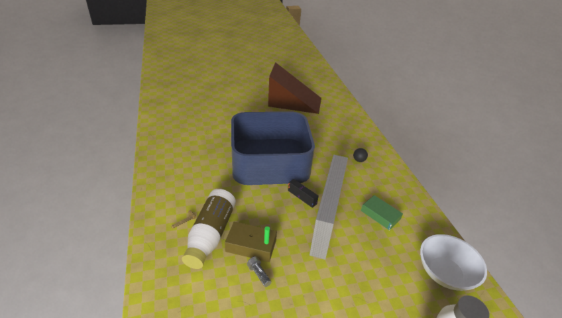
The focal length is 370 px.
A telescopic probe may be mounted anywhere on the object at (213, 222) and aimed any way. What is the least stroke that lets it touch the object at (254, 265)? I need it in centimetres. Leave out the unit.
5.0
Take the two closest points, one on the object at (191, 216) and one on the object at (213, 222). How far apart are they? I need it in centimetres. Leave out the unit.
1.7
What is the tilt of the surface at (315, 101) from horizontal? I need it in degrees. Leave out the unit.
33
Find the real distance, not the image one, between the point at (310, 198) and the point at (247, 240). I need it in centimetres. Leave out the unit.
13.5
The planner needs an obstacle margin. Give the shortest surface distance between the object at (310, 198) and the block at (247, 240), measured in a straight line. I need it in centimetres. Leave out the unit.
9.1
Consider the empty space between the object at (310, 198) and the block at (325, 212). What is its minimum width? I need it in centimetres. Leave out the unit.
0.9
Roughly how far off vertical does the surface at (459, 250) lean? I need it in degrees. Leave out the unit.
31
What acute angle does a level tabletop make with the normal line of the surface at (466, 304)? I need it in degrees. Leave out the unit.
90
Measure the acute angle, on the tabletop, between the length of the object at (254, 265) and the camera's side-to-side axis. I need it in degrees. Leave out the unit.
57
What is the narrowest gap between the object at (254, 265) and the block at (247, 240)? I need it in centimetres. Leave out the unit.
0.4
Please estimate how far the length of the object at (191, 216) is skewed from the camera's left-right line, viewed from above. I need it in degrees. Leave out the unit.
39
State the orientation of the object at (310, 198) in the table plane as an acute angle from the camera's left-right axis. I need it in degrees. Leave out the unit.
44
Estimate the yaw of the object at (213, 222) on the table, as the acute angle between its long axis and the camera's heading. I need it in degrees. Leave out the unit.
10
